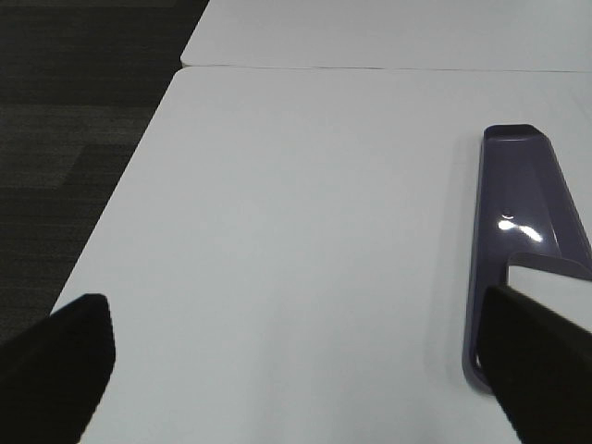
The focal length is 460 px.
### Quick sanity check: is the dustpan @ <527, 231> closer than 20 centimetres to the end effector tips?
No

